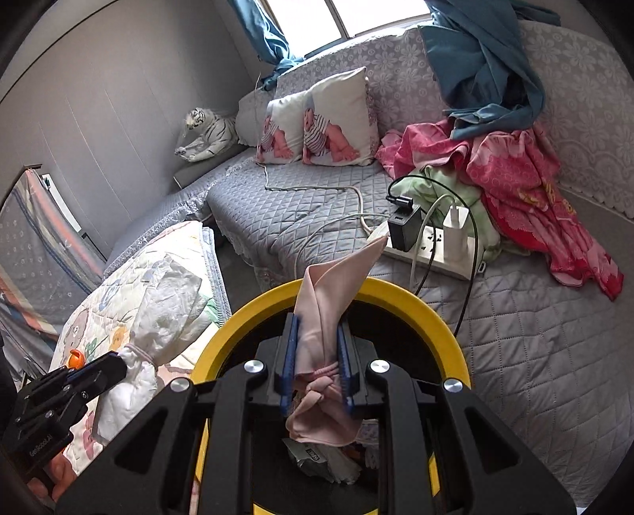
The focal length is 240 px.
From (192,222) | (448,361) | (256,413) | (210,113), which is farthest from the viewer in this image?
(210,113)

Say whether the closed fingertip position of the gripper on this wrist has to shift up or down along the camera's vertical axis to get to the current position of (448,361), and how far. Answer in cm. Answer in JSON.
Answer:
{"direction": "down", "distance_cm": 4.7}

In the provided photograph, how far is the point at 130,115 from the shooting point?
1.50 metres

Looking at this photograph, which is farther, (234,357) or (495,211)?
(495,211)

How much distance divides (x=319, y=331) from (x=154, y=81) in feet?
8.91

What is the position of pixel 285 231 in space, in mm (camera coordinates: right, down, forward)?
(-79, -67, 614)

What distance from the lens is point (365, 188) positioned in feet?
2.12

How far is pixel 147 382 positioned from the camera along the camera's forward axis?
11.6 cm

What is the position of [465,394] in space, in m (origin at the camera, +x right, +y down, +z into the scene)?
(0.049, 0.045, 0.060)

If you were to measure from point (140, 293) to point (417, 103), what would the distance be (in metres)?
0.92

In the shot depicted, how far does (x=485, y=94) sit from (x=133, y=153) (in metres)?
2.60

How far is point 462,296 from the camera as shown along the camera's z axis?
0.29m

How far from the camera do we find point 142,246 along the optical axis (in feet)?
4.14

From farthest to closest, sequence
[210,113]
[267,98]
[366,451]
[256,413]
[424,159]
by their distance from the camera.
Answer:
1. [210,113]
2. [267,98]
3. [424,159]
4. [366,451]
5. [256,413]

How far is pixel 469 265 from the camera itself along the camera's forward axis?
1.002 feet

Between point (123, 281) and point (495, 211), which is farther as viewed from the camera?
point (123, 281)

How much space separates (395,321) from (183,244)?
48.3cm

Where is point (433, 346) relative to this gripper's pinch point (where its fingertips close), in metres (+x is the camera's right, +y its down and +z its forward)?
(0.098, 0.039, 0.051)

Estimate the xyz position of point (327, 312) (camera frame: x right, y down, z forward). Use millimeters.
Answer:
(5, 27, 116)

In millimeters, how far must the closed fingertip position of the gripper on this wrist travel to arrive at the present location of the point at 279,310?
160

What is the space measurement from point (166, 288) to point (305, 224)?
453mm

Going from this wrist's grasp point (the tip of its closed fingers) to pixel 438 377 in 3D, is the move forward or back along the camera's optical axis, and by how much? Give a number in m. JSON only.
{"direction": "forward", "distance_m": 0.043}

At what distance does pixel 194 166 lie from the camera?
1.87m

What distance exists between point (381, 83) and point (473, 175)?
64.2 cm

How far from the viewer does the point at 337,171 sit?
0.82 meters

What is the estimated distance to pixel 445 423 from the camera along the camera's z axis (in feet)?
0.17

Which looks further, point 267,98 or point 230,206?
point 267,98
